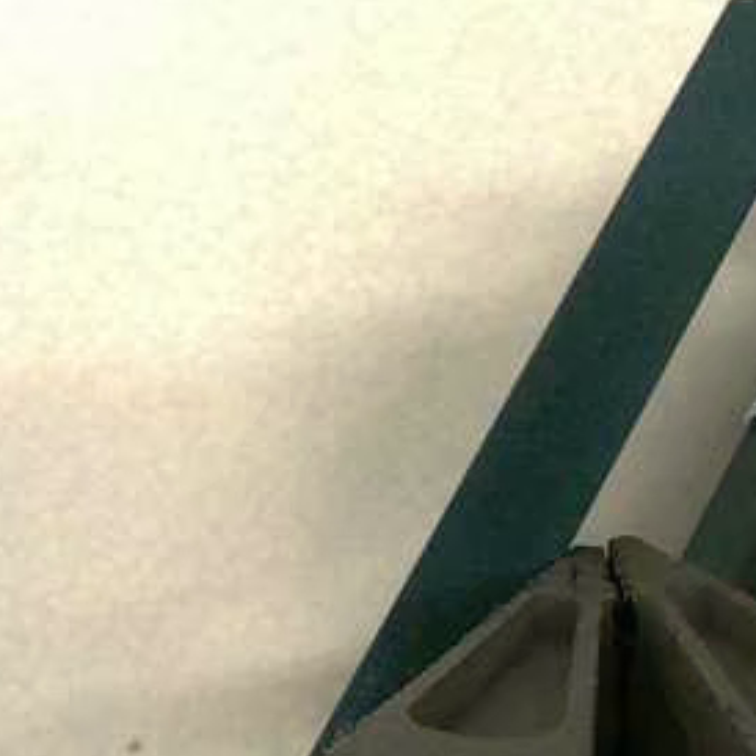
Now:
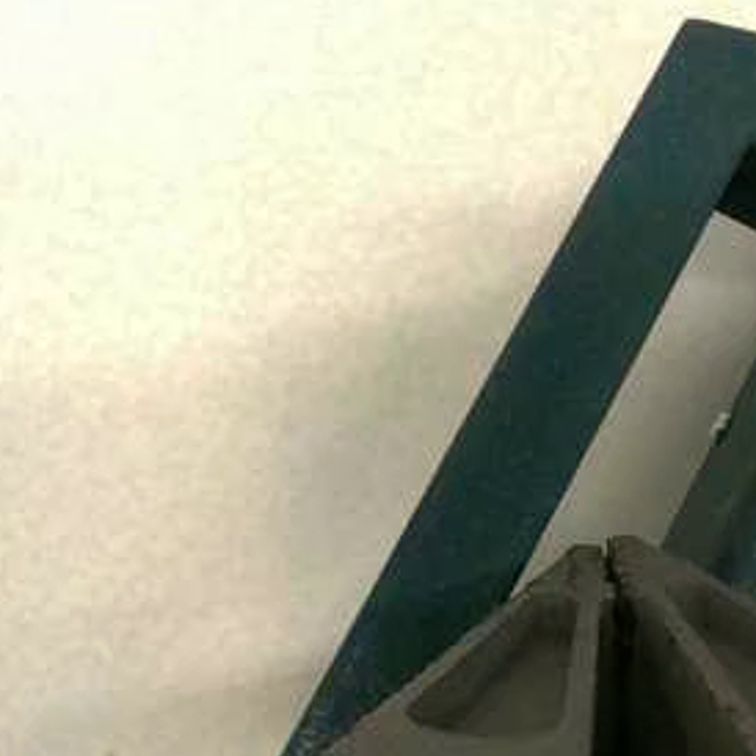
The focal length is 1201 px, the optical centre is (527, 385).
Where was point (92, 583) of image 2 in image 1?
[118, 566]
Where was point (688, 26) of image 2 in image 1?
[735, 0]
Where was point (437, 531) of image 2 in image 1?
[480, 509]
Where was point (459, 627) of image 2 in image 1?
on the gripper
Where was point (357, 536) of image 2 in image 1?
[385, 522]
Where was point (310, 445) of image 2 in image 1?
[338, 430]
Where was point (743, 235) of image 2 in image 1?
out of view
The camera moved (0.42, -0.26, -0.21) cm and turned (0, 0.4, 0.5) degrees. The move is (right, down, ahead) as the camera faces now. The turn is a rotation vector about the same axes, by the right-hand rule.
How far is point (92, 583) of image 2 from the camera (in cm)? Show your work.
Match in image 1: (118, 566)
Lens distortion: small
Corrected for the turn = (118, 566) rotated by (0, -0.4, -0.5) degrees = (110, 570)
Shift in x = 110 - 92 = 18 px
Pixels from centre = 110 - 527 = -417 px
Depth = (focal length * move right - pixels from centre * move ahead) / shift = (1201 * 0.42 - (-417) * (-0.21)) / 18 = (504.42 - 87.57) / 18 = 416.85 / 18 = 23.2 cm
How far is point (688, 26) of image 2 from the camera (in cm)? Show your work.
Match in image 1: (735, 0)
Lens distortion: small
Corrected for the turn = (735, 0) rotated by (0, -0.4, -0.5) degrees = (723, -1)
Shift in x = 723 - 688 = 35 px
Pixels from centre = 723 - 527 = 196 px
Depth = (focal length * move right - pixels from centre * move ahead) / shift = (1201 * 0.42 - 196 * (-0.21)) / 35 = (504.42 - (-41.16)) / 35 = 545.58 / 35 = 15.6 cm
